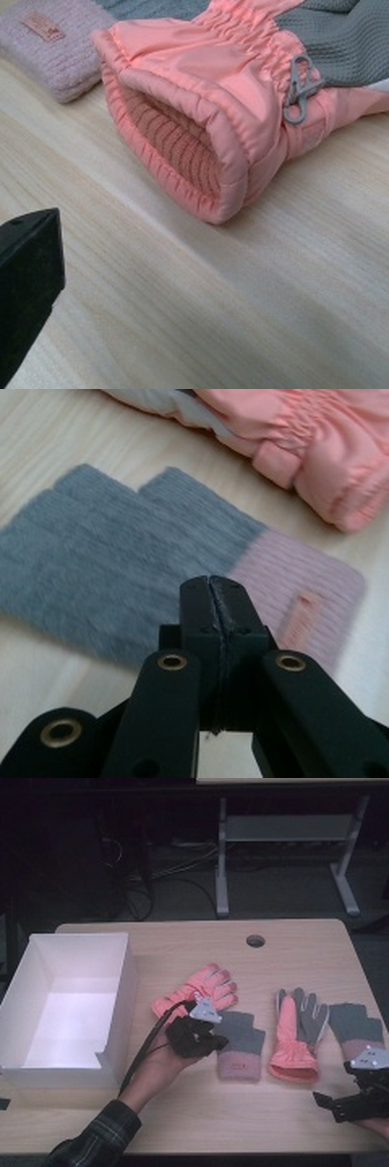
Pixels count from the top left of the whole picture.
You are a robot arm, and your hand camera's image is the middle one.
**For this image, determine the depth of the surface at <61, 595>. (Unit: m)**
Roughly 0.150 m.

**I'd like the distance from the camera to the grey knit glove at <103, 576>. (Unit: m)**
Looks like 0.158 m.

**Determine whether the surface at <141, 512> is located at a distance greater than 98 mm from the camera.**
Yes.

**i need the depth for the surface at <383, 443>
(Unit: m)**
About 0.158 m.

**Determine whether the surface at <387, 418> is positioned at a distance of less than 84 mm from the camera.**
No.

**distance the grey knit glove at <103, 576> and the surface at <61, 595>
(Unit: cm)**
Roughly 2.0 cm.

